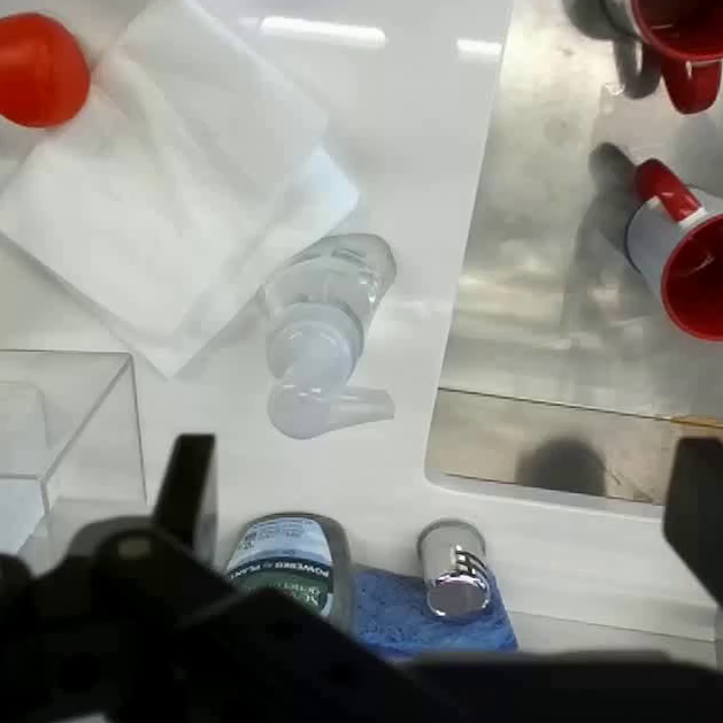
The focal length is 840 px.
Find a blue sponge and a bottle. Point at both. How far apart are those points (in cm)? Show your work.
Blue sponge: at (399, 629), depth ≈ 53.5 cm
Bottle: at (292, 552), depth ≈ 53.1 cm
Difference in the image plane ≈ 8.4 cm
Depth difference = 53.5 − 53.1 = 0.4 cm
Total distance = √(difference in the image plane² + depth difference²) = √(8.4² + 0.4²) = 8.4 cm
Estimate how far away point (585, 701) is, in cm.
9.0
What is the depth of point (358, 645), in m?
0.09
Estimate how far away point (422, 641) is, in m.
0.52
